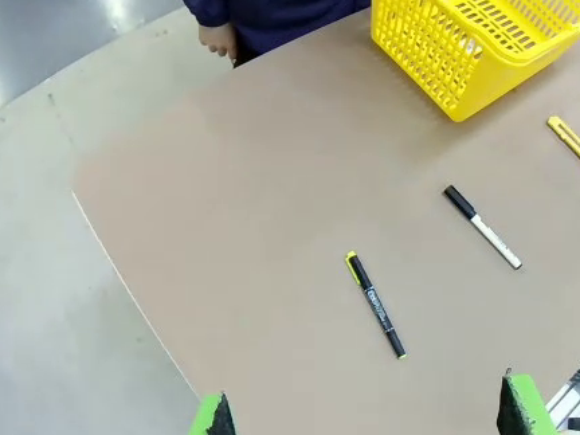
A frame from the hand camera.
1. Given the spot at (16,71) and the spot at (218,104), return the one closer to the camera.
spot at (218,104)
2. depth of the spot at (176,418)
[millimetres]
1282
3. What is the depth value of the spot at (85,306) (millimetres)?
1384
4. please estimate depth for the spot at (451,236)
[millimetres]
576
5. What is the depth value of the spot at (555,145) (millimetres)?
642
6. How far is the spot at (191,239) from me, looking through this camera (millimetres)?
557
